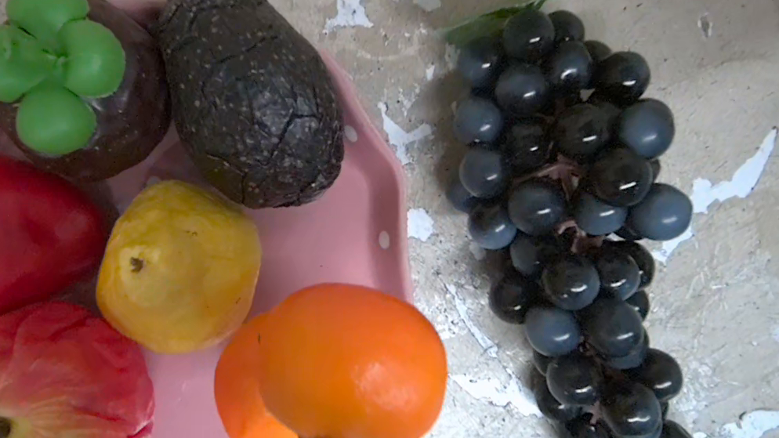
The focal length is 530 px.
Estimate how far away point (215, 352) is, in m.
0.212
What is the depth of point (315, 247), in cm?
21.5
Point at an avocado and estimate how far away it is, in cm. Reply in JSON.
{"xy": [256, 111], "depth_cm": 16.0}
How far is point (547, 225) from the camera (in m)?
0.184
